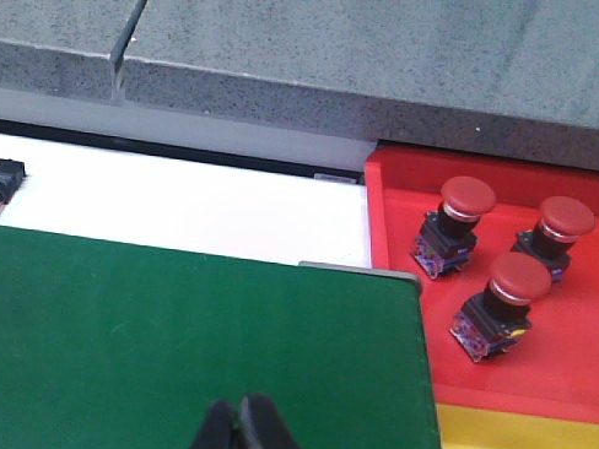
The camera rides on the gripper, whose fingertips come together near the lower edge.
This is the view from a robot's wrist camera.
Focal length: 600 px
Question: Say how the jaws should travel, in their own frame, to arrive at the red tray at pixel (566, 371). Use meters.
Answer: The hand-frame displacement from the fingertips to the red tray at pixel (566, 371) is 0.227 meters to the right, 0.138 meters down and 0.281 meters forward.

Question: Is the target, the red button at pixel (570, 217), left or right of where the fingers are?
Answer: Horizontally, the red button at pixel (570, 217) is offset from the gripper to the right.

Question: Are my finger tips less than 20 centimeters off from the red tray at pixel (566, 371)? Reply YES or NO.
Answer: NO

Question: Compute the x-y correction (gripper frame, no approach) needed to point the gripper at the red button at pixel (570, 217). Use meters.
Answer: To center the red button at pixel (570, 217) on the tool axis, the gripper moves 0.226 meters to the right and 0.036 meters down.

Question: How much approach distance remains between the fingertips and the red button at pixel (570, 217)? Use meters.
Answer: Only counting the approach direction, the red button at pixel (570, 217) is forward of the fingertip plane by 0.313 meters.

